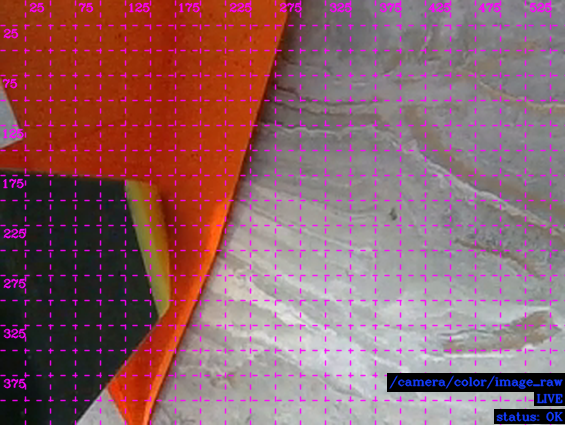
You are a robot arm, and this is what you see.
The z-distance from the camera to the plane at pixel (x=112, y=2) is 6.6 in.
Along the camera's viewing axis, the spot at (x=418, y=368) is 5.6 in out.
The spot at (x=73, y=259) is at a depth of 5.6 in.
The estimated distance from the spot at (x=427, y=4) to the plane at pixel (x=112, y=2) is 3.1 in.
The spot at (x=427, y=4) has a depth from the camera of 5.4 in.
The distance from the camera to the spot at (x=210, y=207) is 7.0 in.
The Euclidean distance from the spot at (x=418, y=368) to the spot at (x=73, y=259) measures 3.1 in.
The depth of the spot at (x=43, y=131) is 6.6 in.
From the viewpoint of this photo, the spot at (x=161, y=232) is 6.6 in away.
